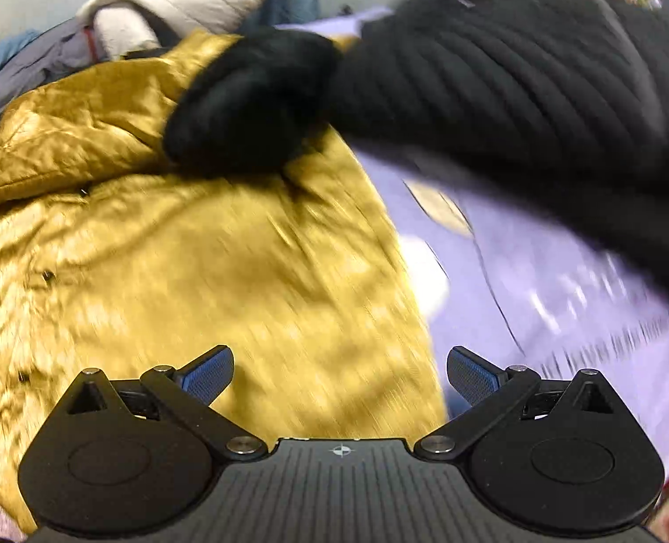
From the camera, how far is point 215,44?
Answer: ~31 cm.
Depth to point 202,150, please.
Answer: ~21 cm.
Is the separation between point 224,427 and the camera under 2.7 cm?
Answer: No.
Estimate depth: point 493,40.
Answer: ~17 cm.
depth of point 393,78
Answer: ~20 cm.
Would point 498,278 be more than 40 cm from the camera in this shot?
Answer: No.
